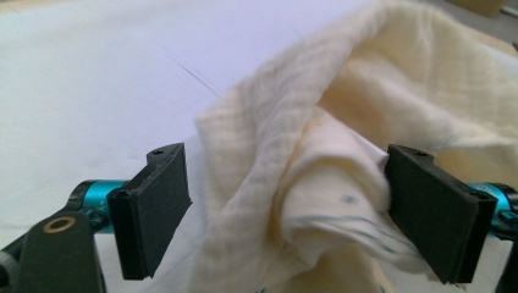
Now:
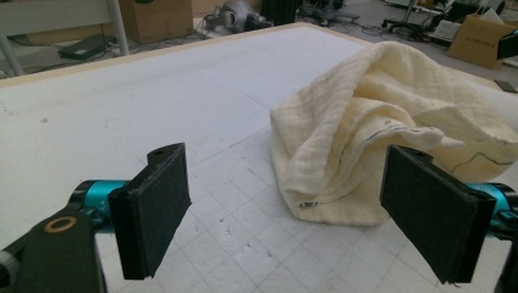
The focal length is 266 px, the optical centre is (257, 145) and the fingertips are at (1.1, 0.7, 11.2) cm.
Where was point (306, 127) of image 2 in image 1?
[246, 155]
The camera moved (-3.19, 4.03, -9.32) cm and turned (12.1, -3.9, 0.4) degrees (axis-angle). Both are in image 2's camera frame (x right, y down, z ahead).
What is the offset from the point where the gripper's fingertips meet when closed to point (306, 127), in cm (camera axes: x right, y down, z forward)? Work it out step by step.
In image 1: (246, 155)
Lens distortion: small
Without the rotation = (246, 155) rotated by (-12.1, 3.9, -0.4) degrees = (264, 213)
Disparity in y = 213 - 127 = 86 px
Pixels from centre = 213 - 145 = 68 px
Depth = (focal length * move down - pixels from centre * move ahead) / disparity = (266 * 4.03 - 68 * (-9.32)) / 86 = (1071.98 - (-633.76)) / 86 = 1705.74 / 86 = 19.8 cm
Right of the camera = (x - centre x) * depth / focal length = (306 - 257) * 19.8 / 266 = 3.6 cm
Down from the camera = (y - centre y) * depth / focal length = (127 - 145) * 19.8 / 266 = -1.3 cm
From the fingertips = (right, down, depth) - fingertips = (3.6, -1.3, 19.8) - (1.1, 0.7, 11.2) = (2.5, -2.0, 8.6) cm
Between the fingers? no
